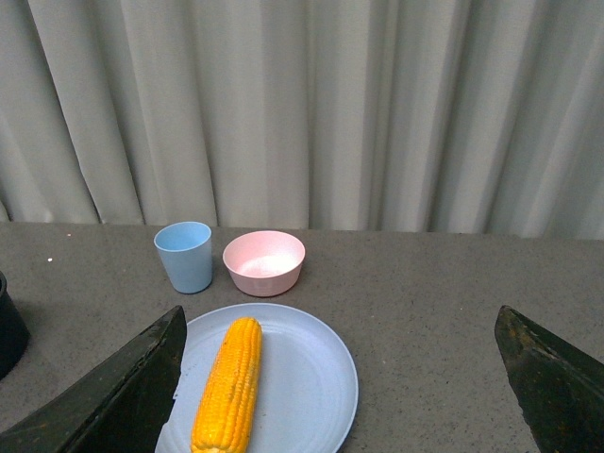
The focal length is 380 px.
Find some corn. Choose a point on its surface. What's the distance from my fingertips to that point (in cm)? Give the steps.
Where the fingertips would meet: pixel (332, 315), depth ≈ 10.0 cm
Corn: pixel (229, 387), depth ≈ 34.7 cm
Ahead = object depth − fingertip depth = 34.7 − 10.0 = 24.7 cm
Right of the fingertips ≈ -7.5 cm
Down from the fingertips ≈ 12.2 cm
Distance = √(ahead² + right² + down²) = √(24.7² + (-7.5)² + 12.2²) = 28.6 cm
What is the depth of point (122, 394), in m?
0.07
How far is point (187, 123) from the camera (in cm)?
59.9
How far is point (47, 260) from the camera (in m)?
0.62
